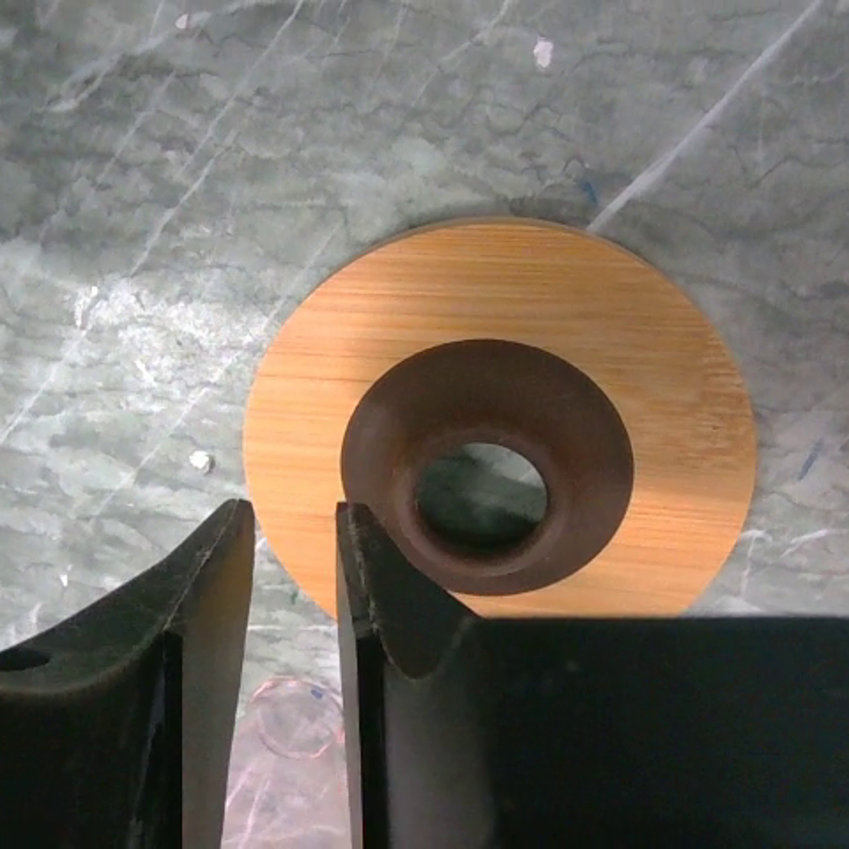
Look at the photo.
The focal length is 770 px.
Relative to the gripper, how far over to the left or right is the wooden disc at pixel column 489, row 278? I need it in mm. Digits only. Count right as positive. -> +42
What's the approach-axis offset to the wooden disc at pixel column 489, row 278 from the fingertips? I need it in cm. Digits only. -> 4.9
